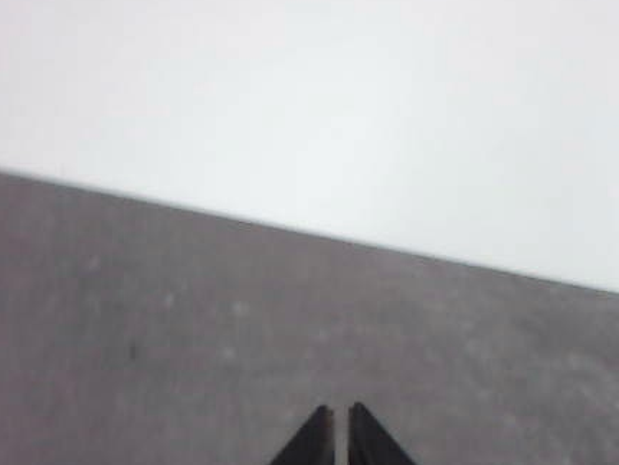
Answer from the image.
The photo places the surface at (550, 347) at a depth of 74.5 centimetres.
The surface at (403, 282) and the surface at (504, 406) sit about 21.7 centimetres from each other.
Seen from the camera, the surface at (504, 406) lies at a depth of 60.5 centimetres.
The depth at the surface at (566, 328) is 80.3 centimetres.
The surface at (120, 184) sits 74.7 centimetres from the camera.
Seen from the camera, of the surface at (206, 458) and the surface at (65, 238) the further one is the surface at (65, 238).
